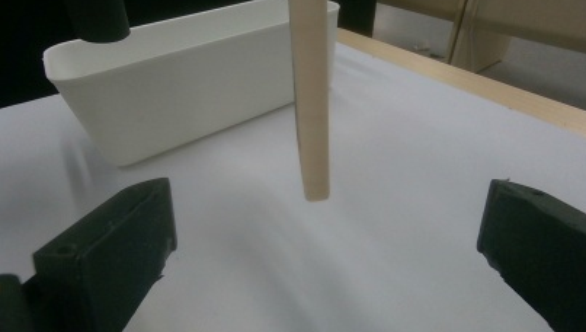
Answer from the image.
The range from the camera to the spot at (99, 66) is 32 cm.
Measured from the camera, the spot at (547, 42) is 133 cm away.
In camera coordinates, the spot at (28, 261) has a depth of 23 cm.
